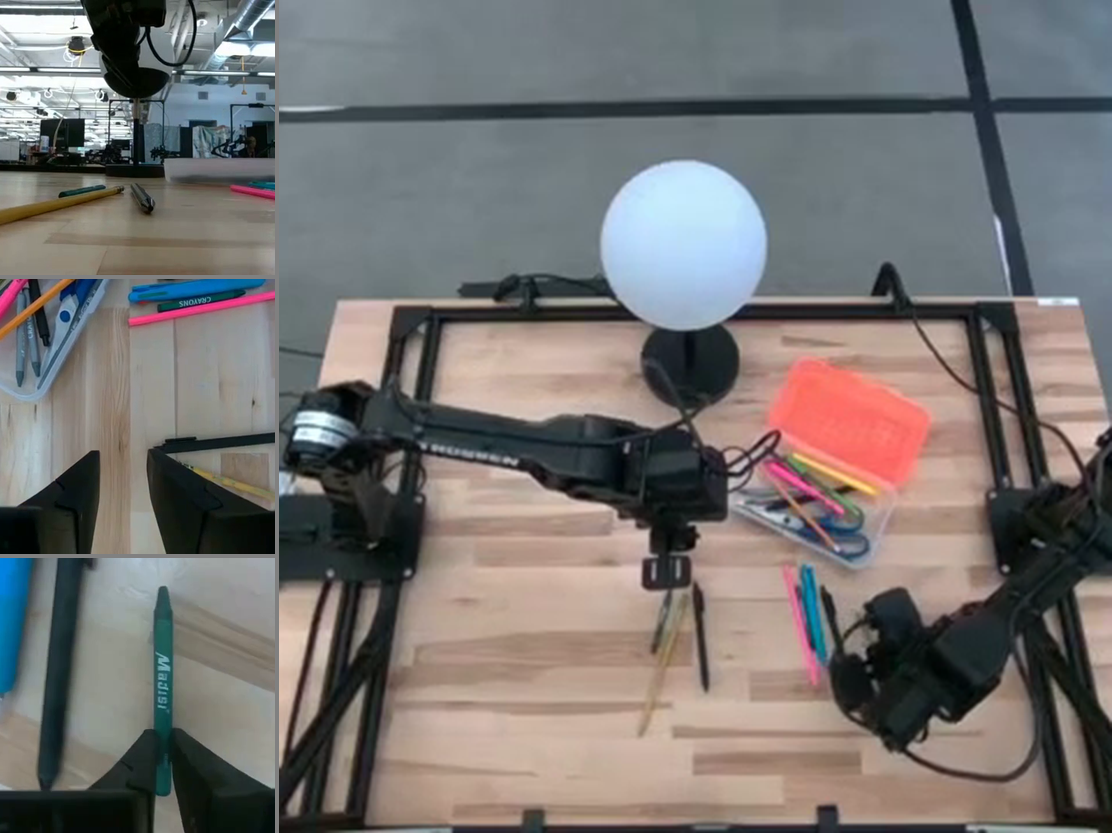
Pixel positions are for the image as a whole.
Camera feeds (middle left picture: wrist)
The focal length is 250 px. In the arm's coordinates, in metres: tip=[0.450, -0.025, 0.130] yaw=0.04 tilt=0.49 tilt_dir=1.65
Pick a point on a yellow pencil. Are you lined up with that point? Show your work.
Yellow pencil: at (246, 487)
Spot straight below the gripper: (116, 457)
Offset right in the image ≈ 0.122 m
Offset up in the image ≈ -0.028 m
Image right, in the arm's axes = (cos(yaw), sin(yaw)) = (cos(0.04), sin(0.04)) = (0.999, 0.040)
Image up, in the arm's axes = (-sin(yaw), cos(yaw)) = (-0.040, 0.999)
Move = offset right × image right + offset up × image up = 0.122 × (0.999, 0.040) + (-0.028) × (-0.040, 0.999) = (0.123, -0.023) m
New position = tip + move = (0.450, -0.025) + (0.123, -0.023) = (0.573, -0.048) m
Distance to move = √(0.123² + (-0.023)²) = 0.125 m
Lined up (within 0.02 m)? 0.125 ≥ 0.02, so no
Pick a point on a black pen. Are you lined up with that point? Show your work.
Black pen: at (230, 441)
Spot straight below the gripper: (116, 457)
Offset right in the image ≈ 0.108 m
Offset up in the image ≈ 0.016 m
Image right, in the arm's axes = (cos(yaw), sin(yaw)) = (cos(0.04), sin(0.04)) = (0.999, 0.040)
Image up, in the arm's axes = (-sin(yaw), cos(yaw)) = (-0.040, 0.999)
Move = offset right × image right + offset up × image up = 0.108 × (0.999, 0.040) + 0.016 × (-0.040, 0.999) = (0.107, 0.020) m
New position = tip + move = (0.450, -0.025) + (0.107, 0.020) = (0.557, -0.005) m
Distance to move = √(0.107² + 0.020²) = 0.109 m
Lined up (within 0.02 m)? 0.109 ≥ 0.02, so no
